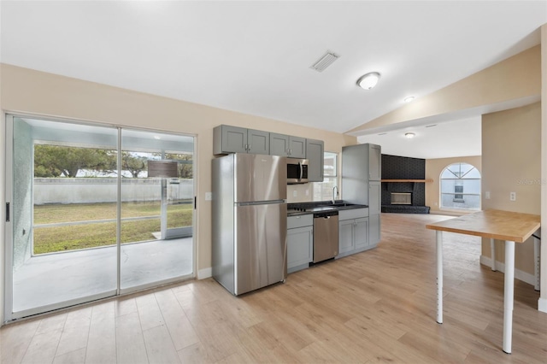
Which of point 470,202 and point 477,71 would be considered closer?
point 477,71

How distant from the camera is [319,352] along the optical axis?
186 cm

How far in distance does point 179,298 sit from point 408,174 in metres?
10.4

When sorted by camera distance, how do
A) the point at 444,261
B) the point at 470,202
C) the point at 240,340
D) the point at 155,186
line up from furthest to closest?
the point at 470,202, the point at 444,261, the point at 155,186, the point at 240,340

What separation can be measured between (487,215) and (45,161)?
5380 mm

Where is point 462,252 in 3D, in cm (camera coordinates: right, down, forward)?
(372, 138, 450)

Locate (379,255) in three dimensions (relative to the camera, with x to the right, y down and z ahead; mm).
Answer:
(2013, 1382, 4336)

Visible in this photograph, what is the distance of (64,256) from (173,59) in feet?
9.22

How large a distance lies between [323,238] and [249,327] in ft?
6.49

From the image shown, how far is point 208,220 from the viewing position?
10.9 ft

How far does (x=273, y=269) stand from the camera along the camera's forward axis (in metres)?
3.07

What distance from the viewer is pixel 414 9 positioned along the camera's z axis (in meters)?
2.22

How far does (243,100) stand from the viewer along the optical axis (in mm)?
3330

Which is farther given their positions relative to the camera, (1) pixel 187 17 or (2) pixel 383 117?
(2) pixel 383 117

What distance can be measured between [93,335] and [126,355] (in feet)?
1.64

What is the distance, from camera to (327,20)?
2227 millimetres

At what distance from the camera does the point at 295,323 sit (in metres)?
2.24

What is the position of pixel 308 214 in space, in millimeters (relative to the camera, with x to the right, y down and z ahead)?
(563, 523, 3641)

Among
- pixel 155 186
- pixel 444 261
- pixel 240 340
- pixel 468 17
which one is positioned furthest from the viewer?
pixel 444 261

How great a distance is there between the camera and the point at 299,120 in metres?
4.17

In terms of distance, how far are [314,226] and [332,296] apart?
1.14 m

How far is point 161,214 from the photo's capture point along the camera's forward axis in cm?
335

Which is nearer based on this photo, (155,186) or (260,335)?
(260,335)
